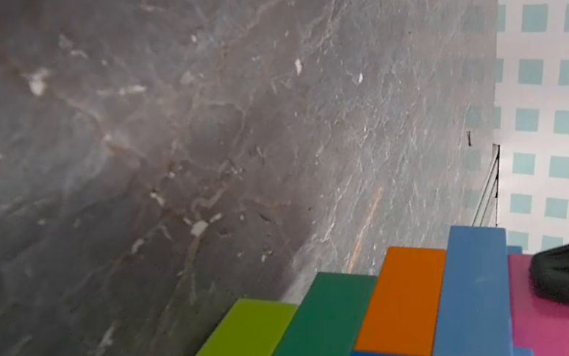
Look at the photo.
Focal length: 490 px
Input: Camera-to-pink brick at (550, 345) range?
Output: Around 12.6 centimetres
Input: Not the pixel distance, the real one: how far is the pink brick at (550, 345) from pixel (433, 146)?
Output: Around 21.8 centimetres
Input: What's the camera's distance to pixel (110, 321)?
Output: Around 10.8 centimetres
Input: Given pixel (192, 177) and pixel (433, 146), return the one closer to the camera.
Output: Pixel (192, 177)
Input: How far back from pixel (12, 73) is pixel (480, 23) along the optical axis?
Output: Around 35.6 centimetres
